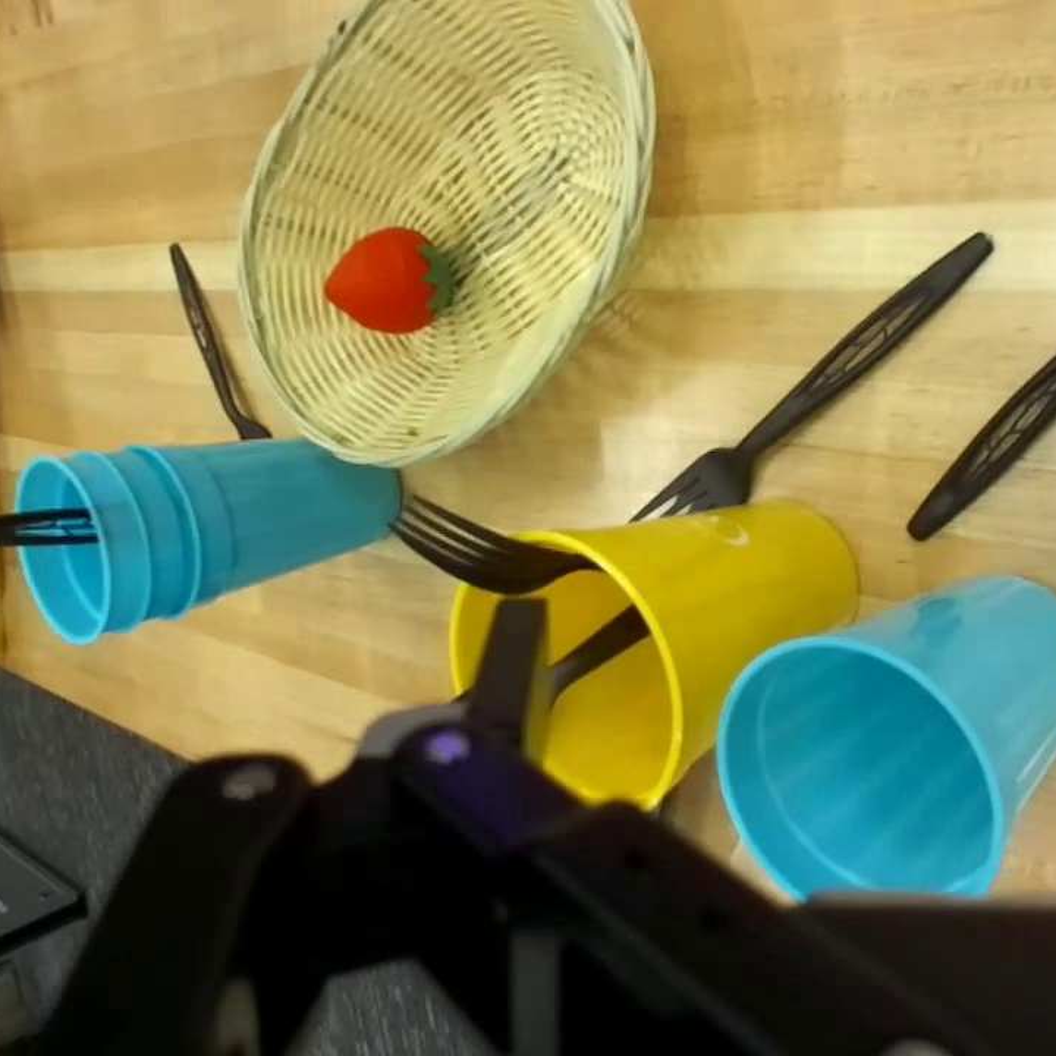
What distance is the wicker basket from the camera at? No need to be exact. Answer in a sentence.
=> The wicker basket sits about 45 centimeters away.
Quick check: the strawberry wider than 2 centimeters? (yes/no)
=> yes
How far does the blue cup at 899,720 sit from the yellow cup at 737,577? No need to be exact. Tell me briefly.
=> About 7 centimeters, straight-line.
